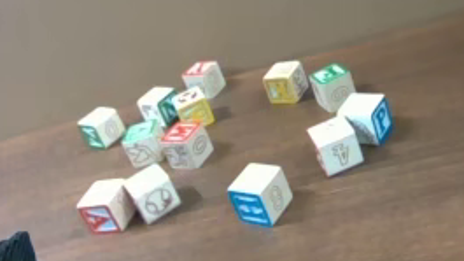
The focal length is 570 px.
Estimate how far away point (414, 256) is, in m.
0.334
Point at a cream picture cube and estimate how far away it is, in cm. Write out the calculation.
Location: (149, 186)
Endpoints: (140, 172), (166, 214)
Span in pixels = √((166 − 140)² + (214 − 172)²) = 49 px
Physical span ≈ 3.8 cm
Distance from the camera = focal length × physical span / span in pixels = 570 × 3.8 / 49 = 44.2 cm
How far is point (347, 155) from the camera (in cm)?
42.2
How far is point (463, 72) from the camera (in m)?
0.503
